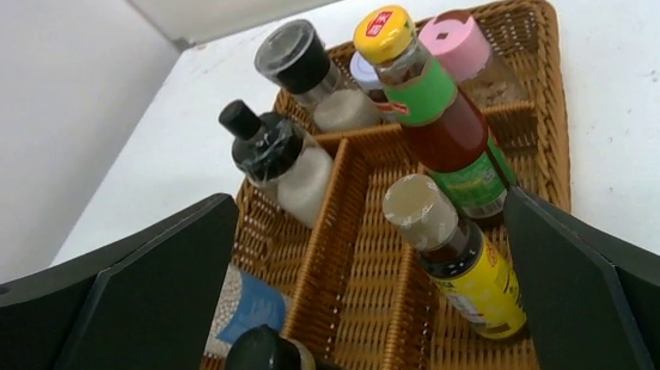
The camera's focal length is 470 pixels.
(1) Would the pink cap at (452, 37) remain out ahead of the end effector after it moves 30cm forward? (yes/no)
Solution: no
(2) Sideways adjustment for the pink cap at (452, 37)?
Solution: right by 5.6cm
(3) Camera-to-black cap at (261, 369) range?
Solution: 25.9cm
(4) On which side, left or right, of the fingers is the black cap at (261, 369)?
Solution: left
